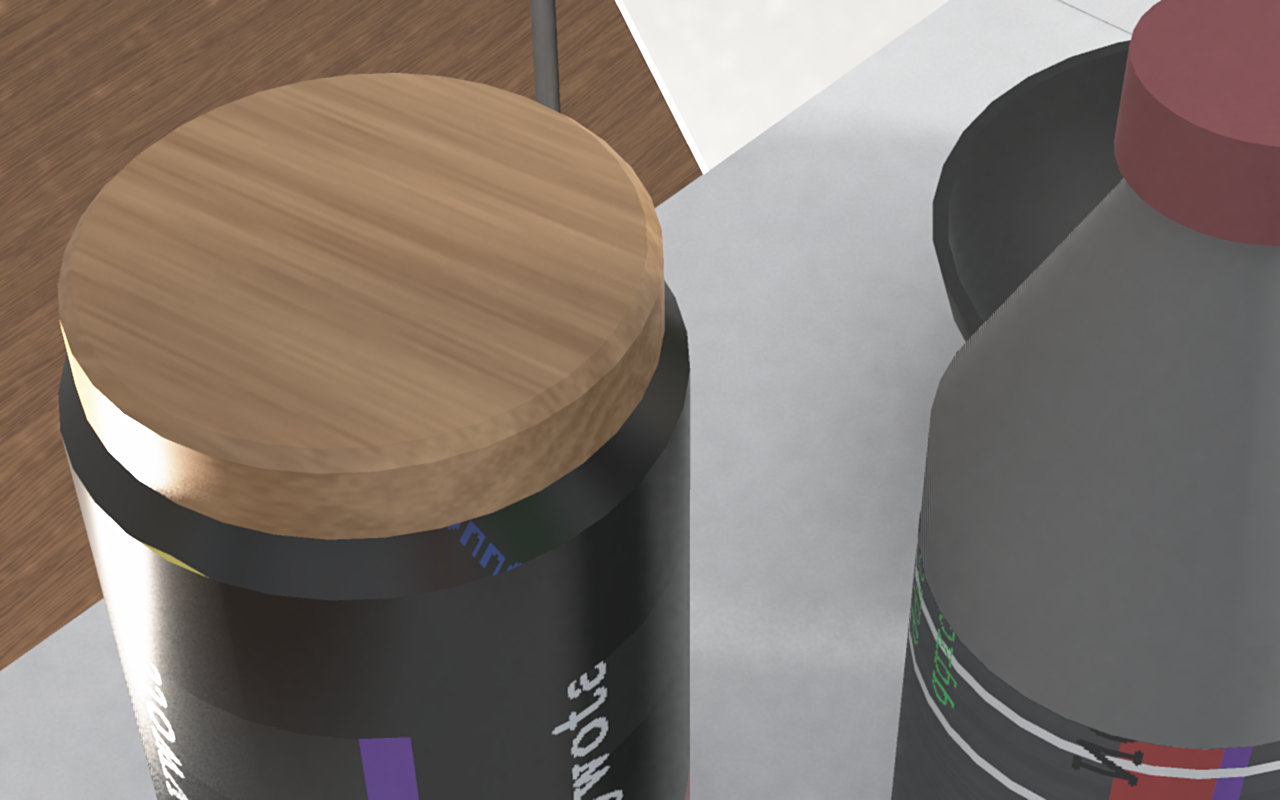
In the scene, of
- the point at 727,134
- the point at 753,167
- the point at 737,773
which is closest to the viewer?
the point at 737,773

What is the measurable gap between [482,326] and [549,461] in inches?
0.72

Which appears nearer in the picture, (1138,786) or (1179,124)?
(1179,124)

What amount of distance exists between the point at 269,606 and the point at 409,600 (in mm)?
17

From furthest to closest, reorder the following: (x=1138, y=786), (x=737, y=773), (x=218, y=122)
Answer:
(x=737, y=773), (x=218, y=122), (x=1138, y=786)

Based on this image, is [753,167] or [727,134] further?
[727,134]

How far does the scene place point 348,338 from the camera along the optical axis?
278mm

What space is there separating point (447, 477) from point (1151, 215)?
84 mm

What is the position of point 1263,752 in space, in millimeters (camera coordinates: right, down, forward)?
(74, 42, 280)

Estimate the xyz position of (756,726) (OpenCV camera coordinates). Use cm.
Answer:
(2.1, 5.9, 42.3)

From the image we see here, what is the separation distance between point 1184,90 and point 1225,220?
0.014 metres

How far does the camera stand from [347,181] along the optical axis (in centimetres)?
29.9

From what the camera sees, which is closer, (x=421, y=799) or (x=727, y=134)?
(x=421, y=799)

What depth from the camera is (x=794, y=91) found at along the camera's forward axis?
0.779 meters

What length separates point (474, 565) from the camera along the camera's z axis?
0.910 ft

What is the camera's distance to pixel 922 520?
298 mm

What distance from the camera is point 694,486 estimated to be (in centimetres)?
46.6

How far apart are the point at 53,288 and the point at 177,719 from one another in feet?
7.644

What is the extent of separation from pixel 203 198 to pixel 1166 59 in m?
0.122

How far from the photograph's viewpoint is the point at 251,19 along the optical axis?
291.5cm

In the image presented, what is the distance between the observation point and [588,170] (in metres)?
0.300

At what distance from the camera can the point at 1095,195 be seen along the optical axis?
1.624 feet

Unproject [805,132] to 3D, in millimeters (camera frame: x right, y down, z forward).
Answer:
(39, -62, 547)
